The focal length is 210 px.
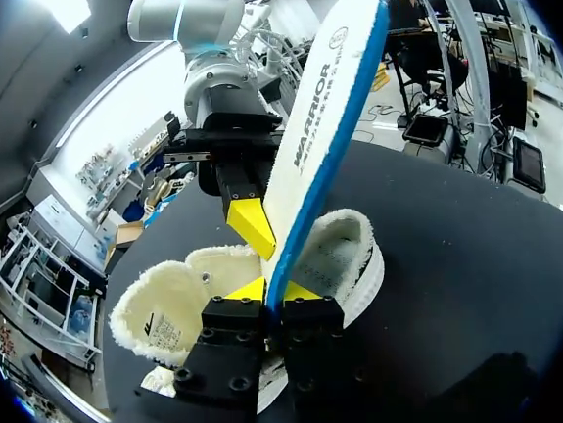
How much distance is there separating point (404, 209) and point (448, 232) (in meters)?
0.055

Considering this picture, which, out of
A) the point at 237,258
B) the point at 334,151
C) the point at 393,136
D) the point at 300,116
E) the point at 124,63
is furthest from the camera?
the point at 124,63

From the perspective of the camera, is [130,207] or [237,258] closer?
[237,258]

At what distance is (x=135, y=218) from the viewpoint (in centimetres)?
326.6

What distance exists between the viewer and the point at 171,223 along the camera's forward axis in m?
0.440

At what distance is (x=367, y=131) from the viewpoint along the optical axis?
62.96 inches

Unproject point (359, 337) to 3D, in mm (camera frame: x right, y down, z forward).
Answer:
(62, 99, 133)

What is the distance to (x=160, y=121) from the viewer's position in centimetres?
343.3

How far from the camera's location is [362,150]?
0.901 feet

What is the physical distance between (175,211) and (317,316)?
1.605 ft

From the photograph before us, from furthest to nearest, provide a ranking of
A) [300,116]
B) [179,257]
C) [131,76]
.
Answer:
[131,76], [179,257], [300,116]

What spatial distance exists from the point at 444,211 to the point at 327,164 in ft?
0.555

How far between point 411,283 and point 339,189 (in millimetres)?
145

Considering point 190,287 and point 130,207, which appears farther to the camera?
point 130,207

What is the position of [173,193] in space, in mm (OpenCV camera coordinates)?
(-642, -104, 1115)

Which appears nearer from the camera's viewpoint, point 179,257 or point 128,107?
point 179,257

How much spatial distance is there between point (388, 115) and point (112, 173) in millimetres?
4921

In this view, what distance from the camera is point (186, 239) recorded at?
358mm

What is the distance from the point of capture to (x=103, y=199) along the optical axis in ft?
10.170

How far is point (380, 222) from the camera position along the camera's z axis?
0.191 metres

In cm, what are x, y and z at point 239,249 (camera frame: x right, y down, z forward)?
(-2.9, 2.6, 13.9)

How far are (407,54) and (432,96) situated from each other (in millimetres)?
459

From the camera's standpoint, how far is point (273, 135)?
185 mm
